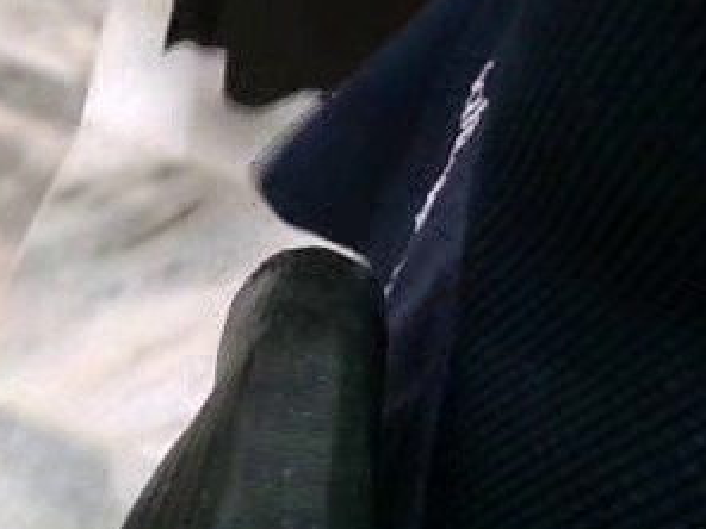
Question: I need to know if the spot at pixel (115, 79) is closer than 3 metres to the camera.
Options: No | Yes
Answer: Yes

Question: how far the spot at pixel (94, 132) from the spot at pixel (115, 79)
Options: 0.08 metres | 0.16 metres | 0.11 metres | 0.22 metres
Answer: 0.08 metres

Question: Can you estimate how far the spot at pixel (146, 218) is from the spot at pixel (459, 363)?
Options: 0.91 metres | 0.63 metres | 0.44 metres
Answer: 0.91 metres

Question: Depth estimate for the spot at pixel (137, 79), please.
Options: 1.04 metres | 2.15 metres | 4.42 metres
Answer: 1.04 metres

Question: Tell me how far it is between the spot at pixel (490, 446) and the spot at pixel (137, 79).
Options: 0.56 metres | 0.30 metres | 0.16 metres | 1.03 metres
Answer: 1.03 metres

Question: Out of the spot at pixel (94, 132) and the spot at pixel (490, 446), which is closer in?
Options: the spot at pixel (94, 132) | the spot at pixel (490, 446)
Answer: the spot at pixel (490, 446)

